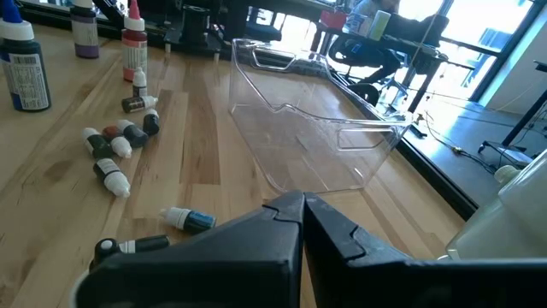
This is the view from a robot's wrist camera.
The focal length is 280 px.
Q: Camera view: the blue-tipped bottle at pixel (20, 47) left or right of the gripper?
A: Left.
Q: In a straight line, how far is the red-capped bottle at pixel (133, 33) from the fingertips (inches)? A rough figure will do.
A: About 17 in.
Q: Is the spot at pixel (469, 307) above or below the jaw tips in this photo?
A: Below.
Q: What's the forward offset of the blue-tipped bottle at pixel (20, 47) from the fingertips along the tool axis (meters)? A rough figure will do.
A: About 0.21 m.
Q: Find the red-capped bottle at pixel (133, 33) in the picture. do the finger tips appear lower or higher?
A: Lower.
